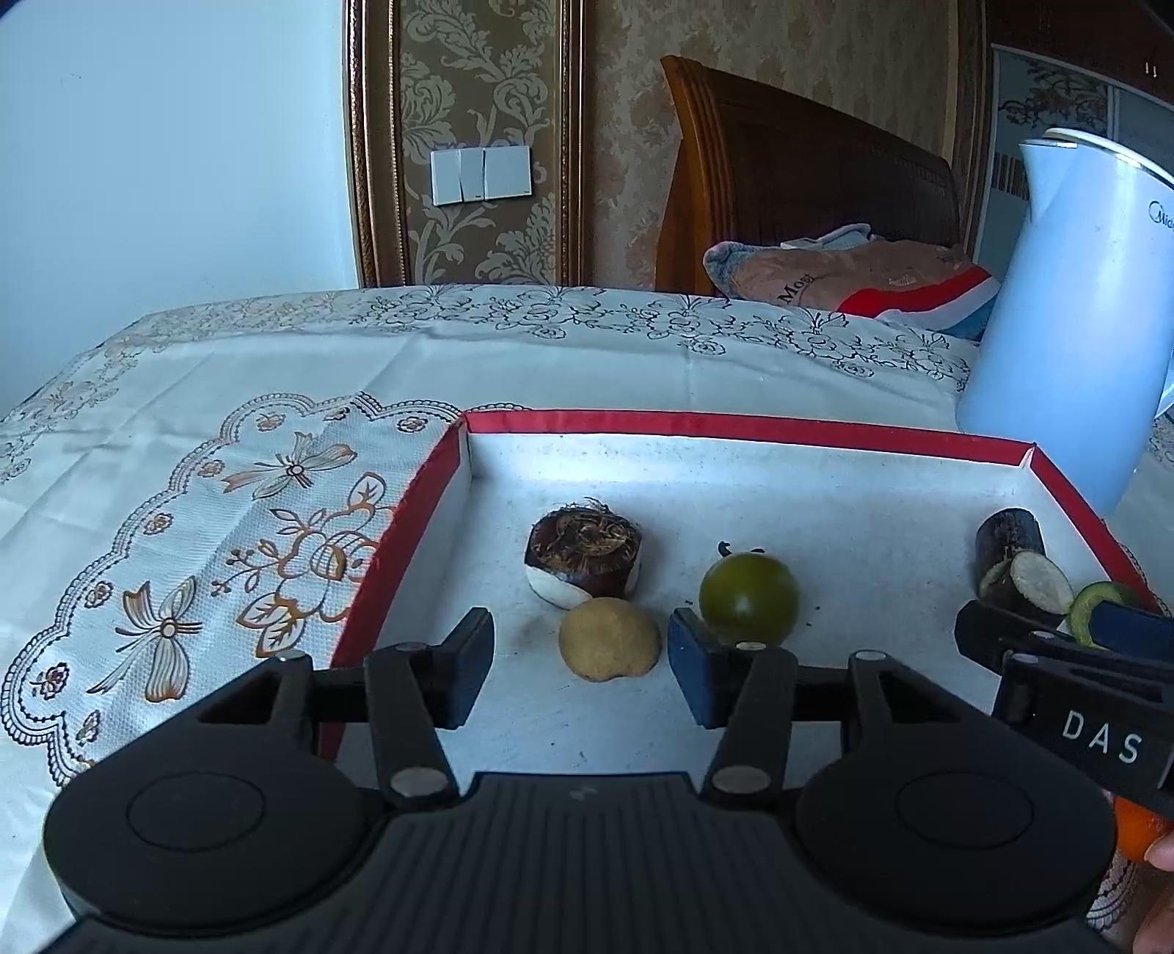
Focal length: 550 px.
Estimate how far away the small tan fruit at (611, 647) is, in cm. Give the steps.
Physical size ≈ 2.5 cm
Endpoints: (604, 597), (616, 677)
Apparent size = sqrt((616 - 604)^2 + (677 - 597)^2) = 81 px
Depth = focal length * physical size / apparent size = 550 * 2.5 / 81 = 17.0 cm
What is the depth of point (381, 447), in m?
0.284
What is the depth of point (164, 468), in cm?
26.4
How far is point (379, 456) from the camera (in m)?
0.277
